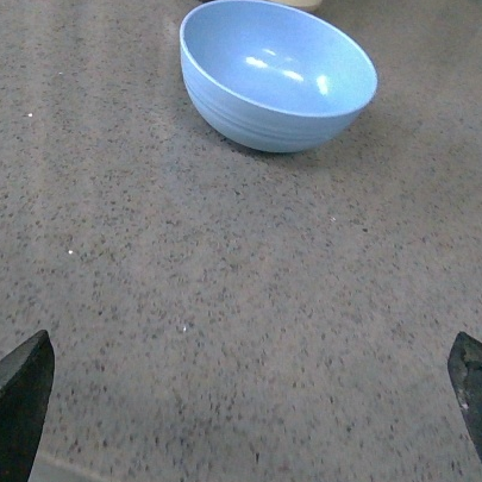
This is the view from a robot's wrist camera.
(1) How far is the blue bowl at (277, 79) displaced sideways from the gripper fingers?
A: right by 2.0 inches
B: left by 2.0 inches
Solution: A
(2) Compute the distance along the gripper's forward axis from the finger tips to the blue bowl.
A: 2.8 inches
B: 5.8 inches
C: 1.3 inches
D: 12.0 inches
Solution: D
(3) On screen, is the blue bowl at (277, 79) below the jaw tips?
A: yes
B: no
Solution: B
